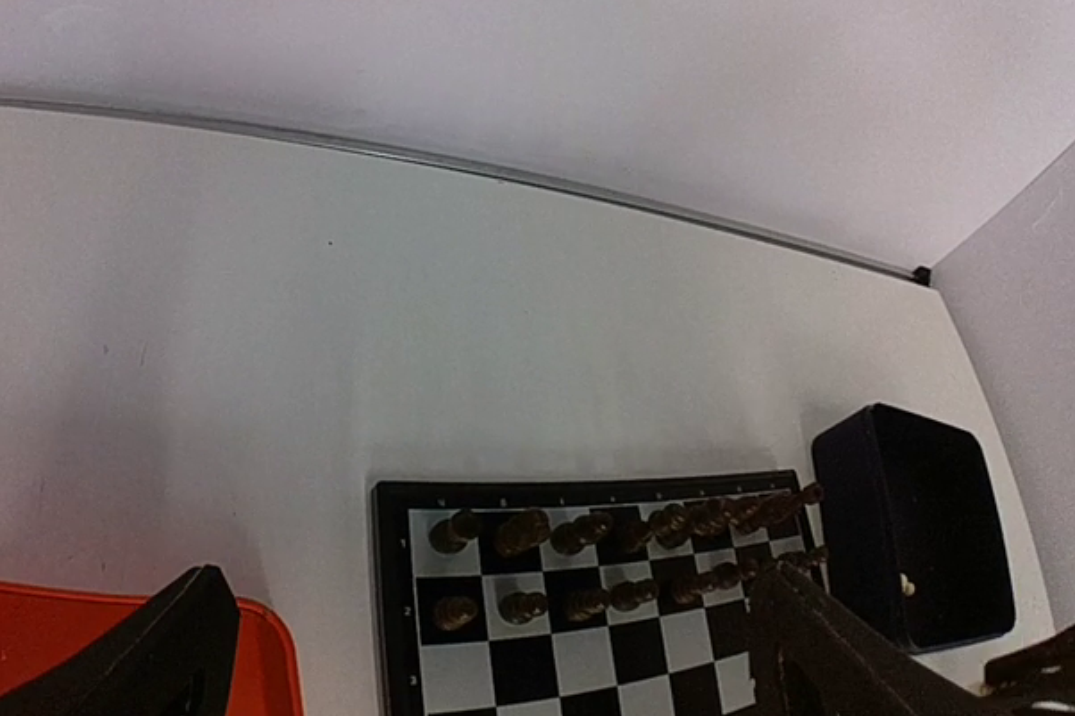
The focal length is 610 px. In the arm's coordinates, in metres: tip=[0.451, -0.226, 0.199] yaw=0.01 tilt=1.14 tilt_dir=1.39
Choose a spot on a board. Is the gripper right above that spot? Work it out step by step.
Board: at (656, 670)
Going straight down, the gripper lands at: (324, 660)
Error right in the image ~ 0.161 m
Error up in the image ~ -0.003 m
Image right, in the arm's axes = (cos(yaw), sin(yaw)) = (cos(0.01), sin(0.01)) = (1.000, 0.010)
Image up, in the arm's axes = (-sin(yaw), cos(yaw)) = (-0.010, 1.000)
Move = error right * image right + error up * image up = 0.161 * (1.000, 0.010) + (-0.003) * (-0.010, 1.000) = (0.161, -0.001) m
Target = tip + move = (0.451, -0.226) + (0.161, -0.001) = (0.612, -0.227) m
Distance to move = sqrt(0.161**2 + (-0.001)**2) = 0.161 m
Lined up (within 0.02 m)? 0.161 >= 0.02, so no
